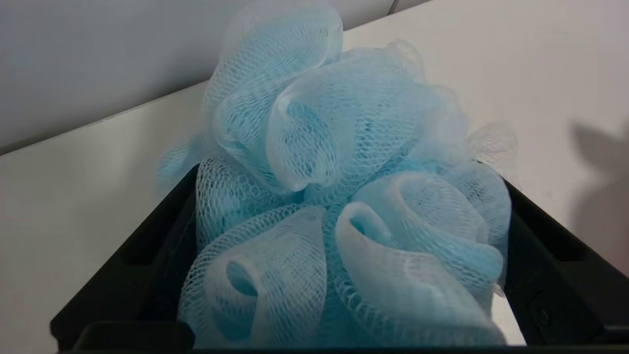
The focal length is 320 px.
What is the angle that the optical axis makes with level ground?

~77 degrees

